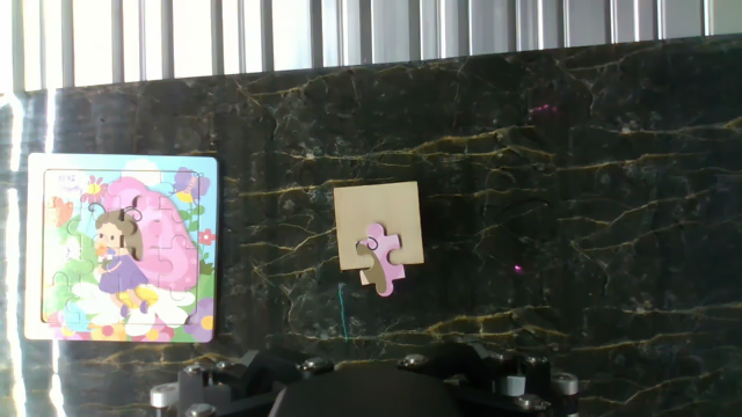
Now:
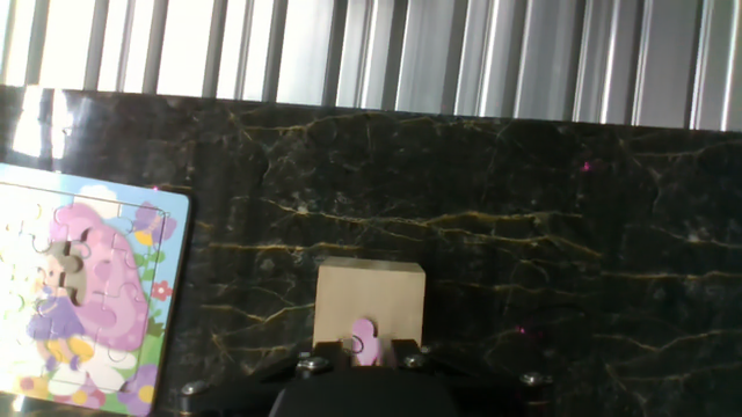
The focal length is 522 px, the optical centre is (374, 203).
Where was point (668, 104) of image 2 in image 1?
[591, 25]
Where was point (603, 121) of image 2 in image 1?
[541, 47]
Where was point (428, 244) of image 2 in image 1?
[416, 168]
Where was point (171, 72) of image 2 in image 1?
[183, 58]
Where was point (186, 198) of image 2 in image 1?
[214, 159]
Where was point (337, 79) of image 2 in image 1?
[322, 44]
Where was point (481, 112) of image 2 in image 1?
[443, 55]
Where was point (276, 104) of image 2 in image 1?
[275, 72]
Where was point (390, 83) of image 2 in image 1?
[365, 42]
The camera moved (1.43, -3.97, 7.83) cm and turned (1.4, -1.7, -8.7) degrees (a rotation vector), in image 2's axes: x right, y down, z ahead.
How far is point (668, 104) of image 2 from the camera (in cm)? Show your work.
Same point in image 1: (591, 25)
Lens distortion: small
With the camera's turn undone = (591, 25) rotated by (-1.4, 1.7, 8.7) degrees = (631, 73)
Shift in x = 631 - 668 = -37 px
Pixels from centre = 631 - 374 = 257 px
Depth = (focal length * move right - pixels from centre * move ahead) / shift = (522 * 1.43 - 257 * 7.83) / (-37) = (746.46 - 2012.31) / (-37) = -1265.85 / (-37) = 34.2 cm
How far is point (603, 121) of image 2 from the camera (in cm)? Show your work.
Same point in image 1: (541, 47)
Lens distortion: small
With the camera's turn undone = (541, 47) rotated by (-1.4, 1.7, 8.7) degrees = (578, 87)
Shift in y = 87 - 121 = -34 px
Pixels from centre = 87 - 203 = -116 px
Depth = (focal length * move down - pixels from centre * move ahead) / shift = (522 * (-3.97) - (-116) * 7.83) / (-34) = (-2072.34 - (-908.28)) / (-34) = -1164.06 / (-34) = 34.2 cm
